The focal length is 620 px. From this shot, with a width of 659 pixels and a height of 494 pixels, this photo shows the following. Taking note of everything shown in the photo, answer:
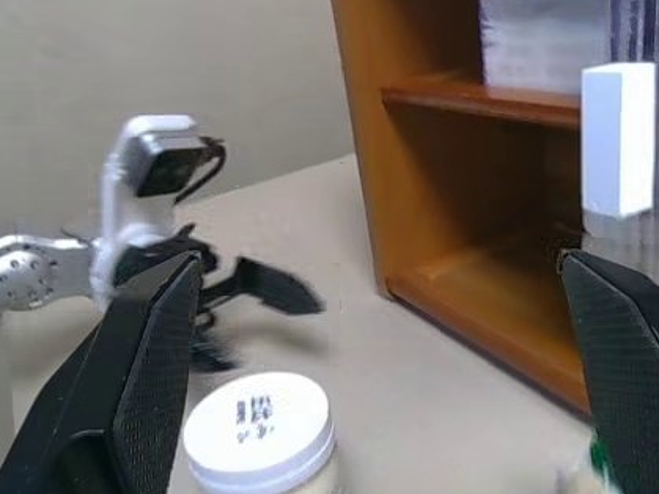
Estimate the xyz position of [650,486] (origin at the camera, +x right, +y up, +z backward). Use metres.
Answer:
(0.040, -0.030, -0.078)

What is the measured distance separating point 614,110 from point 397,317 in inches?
10.16

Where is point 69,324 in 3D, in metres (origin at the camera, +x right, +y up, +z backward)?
(-0.223, -0.067, -0.534)

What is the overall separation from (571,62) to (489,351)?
0.181m

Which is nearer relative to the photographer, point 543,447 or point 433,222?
point 543,447

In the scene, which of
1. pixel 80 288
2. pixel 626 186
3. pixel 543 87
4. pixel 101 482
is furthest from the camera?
pixel 80 288

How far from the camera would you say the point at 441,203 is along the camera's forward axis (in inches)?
18.49

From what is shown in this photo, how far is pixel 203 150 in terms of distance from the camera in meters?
0.360

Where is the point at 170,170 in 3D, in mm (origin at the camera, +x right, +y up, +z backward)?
(-91, 44, -356)

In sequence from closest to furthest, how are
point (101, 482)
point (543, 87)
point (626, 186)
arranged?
point (101, 482), point (626, 186), point (543, 87)

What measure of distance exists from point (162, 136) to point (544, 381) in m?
0.256

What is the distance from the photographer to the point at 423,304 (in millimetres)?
447

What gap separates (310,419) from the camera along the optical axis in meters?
0.241

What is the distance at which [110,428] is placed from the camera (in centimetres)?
6.8

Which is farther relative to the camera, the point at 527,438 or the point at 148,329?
the point at 527,438

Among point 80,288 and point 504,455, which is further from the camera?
point 80,288

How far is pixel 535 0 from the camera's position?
315 mm

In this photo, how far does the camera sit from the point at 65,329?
52.8cm

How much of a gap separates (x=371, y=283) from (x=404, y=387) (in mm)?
136

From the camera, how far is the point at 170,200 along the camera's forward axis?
379mm

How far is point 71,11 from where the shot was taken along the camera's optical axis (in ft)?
2.834

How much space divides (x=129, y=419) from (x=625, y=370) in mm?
66
